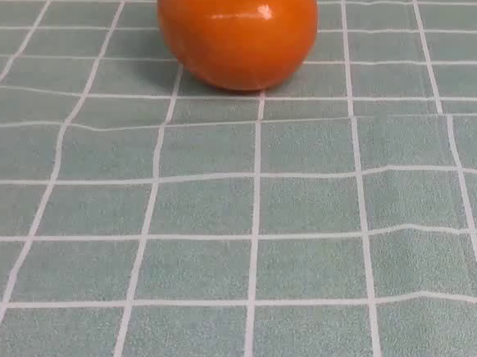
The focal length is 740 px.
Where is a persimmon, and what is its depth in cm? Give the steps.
Position in the image: (237, 20)
Edges: (159, 23), (318, 23)
Apparent size = 318 - 159 = 159 px
Actual size ≈ 8.3 cm
Distance from the camera = focal length × actual size / apparent size = 740 × 8.3 / 159 = 38.6 cm
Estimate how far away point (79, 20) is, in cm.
47.6
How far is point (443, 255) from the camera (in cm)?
31.5
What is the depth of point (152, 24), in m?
0.473
